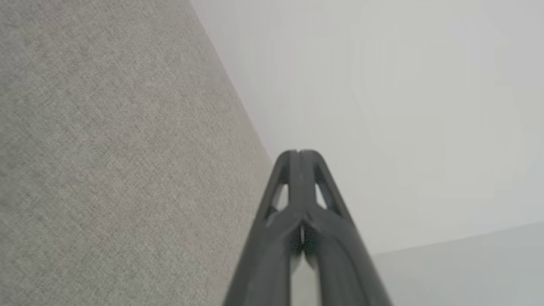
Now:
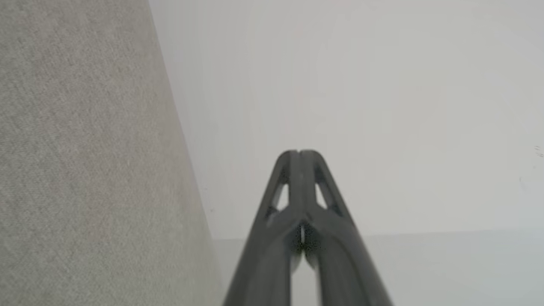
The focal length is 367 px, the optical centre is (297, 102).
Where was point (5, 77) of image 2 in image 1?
[132, 158]
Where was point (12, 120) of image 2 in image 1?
[144, 190]
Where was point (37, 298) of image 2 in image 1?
out of view
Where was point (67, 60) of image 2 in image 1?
[172, 133]
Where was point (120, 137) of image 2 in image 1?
[226, 185]
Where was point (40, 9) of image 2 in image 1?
[144, 98]
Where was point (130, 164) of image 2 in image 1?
[239, 207]
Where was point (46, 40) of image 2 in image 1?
[154, 120]
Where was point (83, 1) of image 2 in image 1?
[173, 82]
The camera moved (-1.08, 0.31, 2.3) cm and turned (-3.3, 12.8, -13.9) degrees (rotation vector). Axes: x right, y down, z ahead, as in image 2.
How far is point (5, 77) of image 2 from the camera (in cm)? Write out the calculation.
In image 1: (132, 158)
Lens distortion: small
Corrected for the turn = (132, 158) rotated by (3.3, -12.8, 13.9) degrees = (14, 85)
Disparity in x = 14 - 5 = 9 px, too small to triangulate
Depth ≈ 17.0 cm
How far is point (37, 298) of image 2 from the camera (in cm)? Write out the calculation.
In image 1: out of view, so can't triangulate
Depth ≈ 18.5 cm
